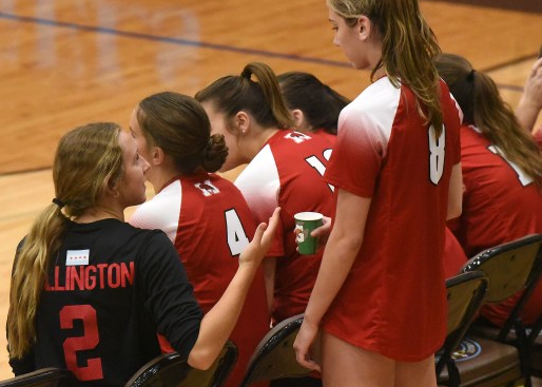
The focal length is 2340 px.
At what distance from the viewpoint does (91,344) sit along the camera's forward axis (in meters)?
5.70

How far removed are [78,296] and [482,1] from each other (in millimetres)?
16927

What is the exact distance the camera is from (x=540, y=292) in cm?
791

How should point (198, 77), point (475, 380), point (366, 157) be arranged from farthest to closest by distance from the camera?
point (198, 77) → point (475, 380) → point (366, 157)

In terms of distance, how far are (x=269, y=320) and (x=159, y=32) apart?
1429 cm

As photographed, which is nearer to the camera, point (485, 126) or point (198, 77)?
point (485, 126)

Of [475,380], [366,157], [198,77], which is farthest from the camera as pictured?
[198,77]

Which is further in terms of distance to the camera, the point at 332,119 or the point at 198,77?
the point at 198,77

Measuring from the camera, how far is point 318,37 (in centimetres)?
2040

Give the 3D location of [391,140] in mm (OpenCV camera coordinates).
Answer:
(281, -123, 5454)

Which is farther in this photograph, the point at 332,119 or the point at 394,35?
the point at 332,119

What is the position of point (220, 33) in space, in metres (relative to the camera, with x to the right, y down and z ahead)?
(-0.45, -1.43, 20.80)

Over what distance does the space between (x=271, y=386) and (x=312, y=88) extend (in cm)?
123

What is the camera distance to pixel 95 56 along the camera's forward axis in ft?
64.1

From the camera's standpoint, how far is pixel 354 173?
5407 mm

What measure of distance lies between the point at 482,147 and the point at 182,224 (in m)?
1.92

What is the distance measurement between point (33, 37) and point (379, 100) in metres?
15.3

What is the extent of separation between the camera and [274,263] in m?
7.02

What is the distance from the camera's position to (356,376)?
5.67m

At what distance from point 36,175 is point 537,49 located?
655 centimetres

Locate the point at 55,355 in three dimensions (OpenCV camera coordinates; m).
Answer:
(-0.53, 0.40, 5.76)

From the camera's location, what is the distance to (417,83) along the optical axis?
5512mm

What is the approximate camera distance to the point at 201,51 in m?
19.7
